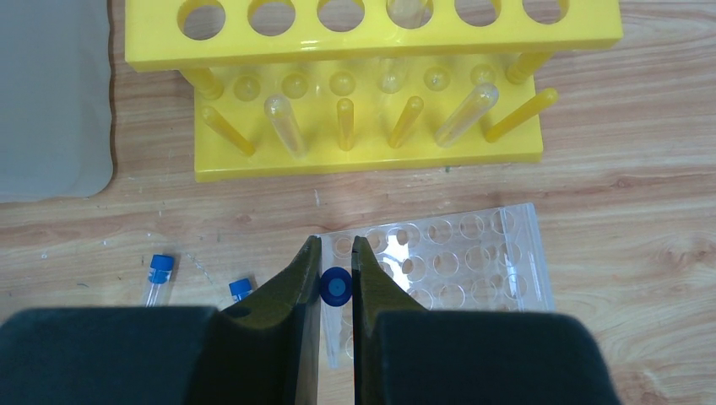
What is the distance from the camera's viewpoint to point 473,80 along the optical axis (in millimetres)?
245

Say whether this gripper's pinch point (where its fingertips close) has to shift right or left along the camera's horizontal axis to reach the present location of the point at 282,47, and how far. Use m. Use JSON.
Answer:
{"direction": "left", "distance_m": 0.026}

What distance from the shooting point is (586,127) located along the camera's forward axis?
0.841 feet

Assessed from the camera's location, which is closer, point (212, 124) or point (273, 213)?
point (212, 124)

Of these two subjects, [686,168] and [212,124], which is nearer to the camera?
[212,124]

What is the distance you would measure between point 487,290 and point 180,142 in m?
0.230

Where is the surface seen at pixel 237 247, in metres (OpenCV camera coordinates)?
(-0.078, 0.031, 0.241)

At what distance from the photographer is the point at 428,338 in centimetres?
3.2

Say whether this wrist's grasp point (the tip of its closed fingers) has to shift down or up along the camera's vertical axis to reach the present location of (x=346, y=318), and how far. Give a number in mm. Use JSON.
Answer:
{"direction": "down", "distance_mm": 57}

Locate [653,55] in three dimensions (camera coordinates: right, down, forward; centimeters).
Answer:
(21.9, -10.7, 26.4)

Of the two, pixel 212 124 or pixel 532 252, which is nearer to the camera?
pixel 212 124

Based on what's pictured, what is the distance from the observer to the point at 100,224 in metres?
0.241

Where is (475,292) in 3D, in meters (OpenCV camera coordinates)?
(0.080, 0.061, 0.239)

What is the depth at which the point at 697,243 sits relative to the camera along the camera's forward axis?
0.248m

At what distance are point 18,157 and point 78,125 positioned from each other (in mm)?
49

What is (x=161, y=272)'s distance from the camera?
22.8 centimetres

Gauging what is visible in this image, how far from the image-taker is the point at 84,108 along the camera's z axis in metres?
0.212

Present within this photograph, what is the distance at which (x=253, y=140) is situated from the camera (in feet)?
0.775

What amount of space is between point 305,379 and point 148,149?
0.733ft

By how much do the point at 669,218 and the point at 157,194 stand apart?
352 mm

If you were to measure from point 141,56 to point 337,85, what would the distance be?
0.385 ft

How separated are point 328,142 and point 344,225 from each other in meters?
0.056

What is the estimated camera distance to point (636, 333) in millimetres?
239

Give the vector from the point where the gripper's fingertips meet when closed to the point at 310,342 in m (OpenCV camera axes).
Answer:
(-0.005, 0.016, -0.058)

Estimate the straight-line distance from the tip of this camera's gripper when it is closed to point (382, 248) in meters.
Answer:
0.096
